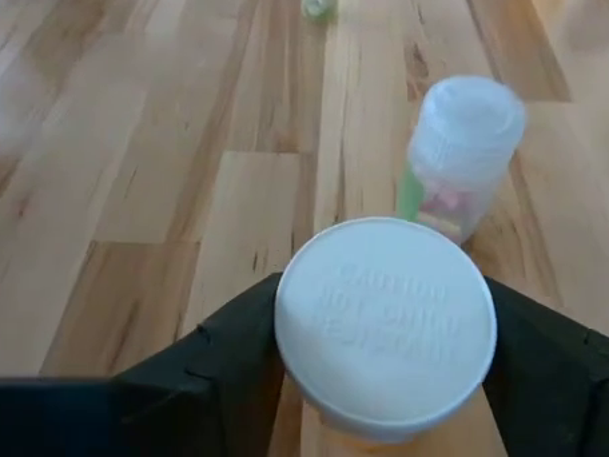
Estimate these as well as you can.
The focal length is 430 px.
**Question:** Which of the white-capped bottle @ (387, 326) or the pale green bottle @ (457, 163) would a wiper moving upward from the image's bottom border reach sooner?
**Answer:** the white-capped bottle

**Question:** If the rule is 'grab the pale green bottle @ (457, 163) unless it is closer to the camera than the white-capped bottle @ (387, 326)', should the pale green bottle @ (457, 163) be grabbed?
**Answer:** yes

